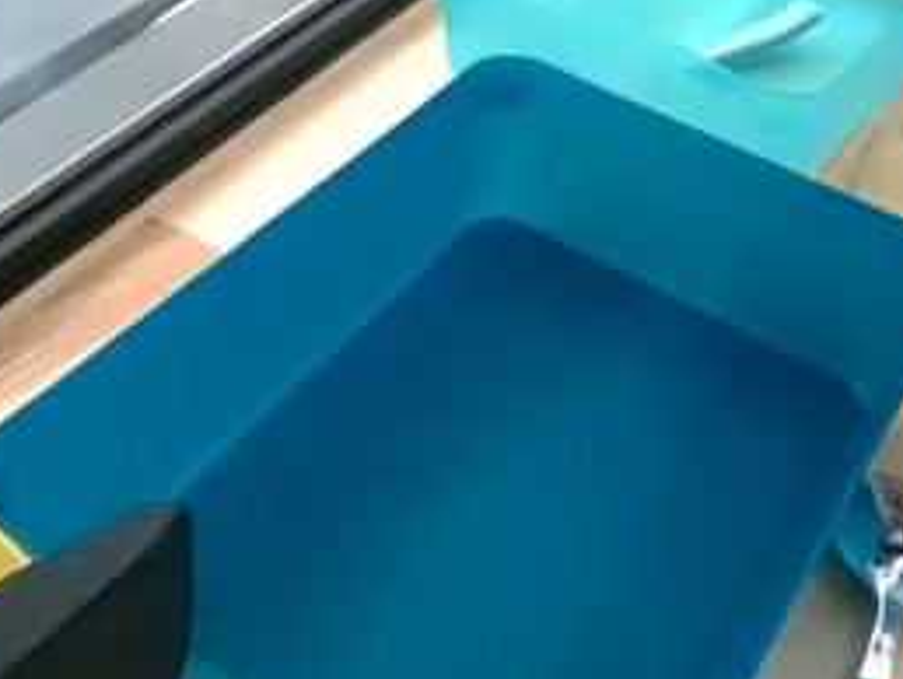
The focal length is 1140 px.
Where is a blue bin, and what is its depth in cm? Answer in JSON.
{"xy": [509, 404], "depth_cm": 39.1}
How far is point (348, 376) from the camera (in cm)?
39.2
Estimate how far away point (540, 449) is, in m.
0.38
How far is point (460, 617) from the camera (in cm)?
33.2
